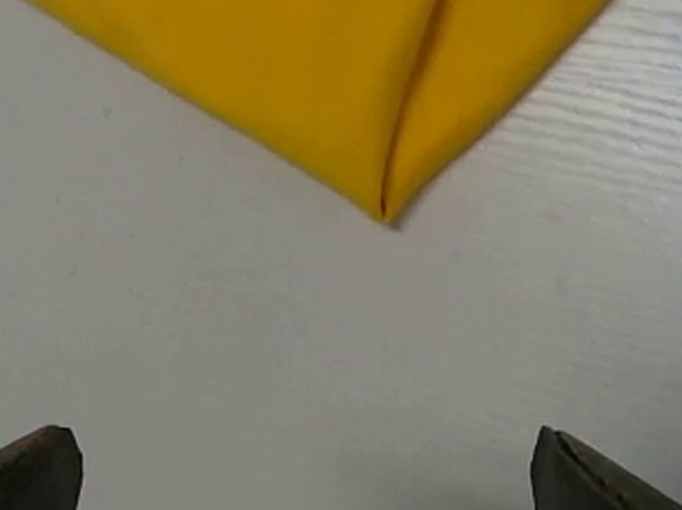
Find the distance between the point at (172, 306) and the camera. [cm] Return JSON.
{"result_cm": 33.2}

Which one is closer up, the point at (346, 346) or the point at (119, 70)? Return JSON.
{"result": "point at (346, 346)"}

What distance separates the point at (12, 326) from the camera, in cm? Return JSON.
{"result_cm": 37.3}

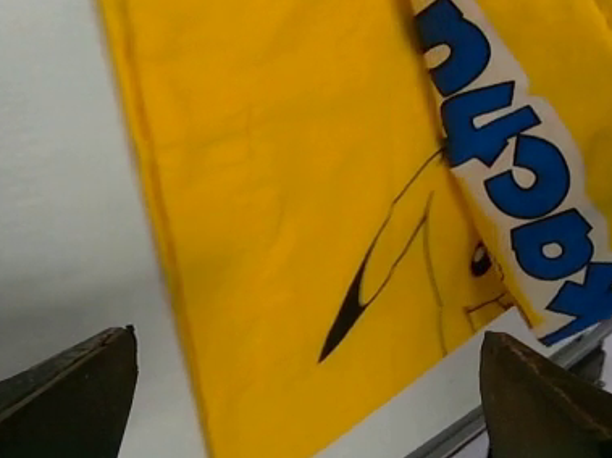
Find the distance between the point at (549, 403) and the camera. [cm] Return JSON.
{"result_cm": 9.7}

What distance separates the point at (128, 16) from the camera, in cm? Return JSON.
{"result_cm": 21.8}

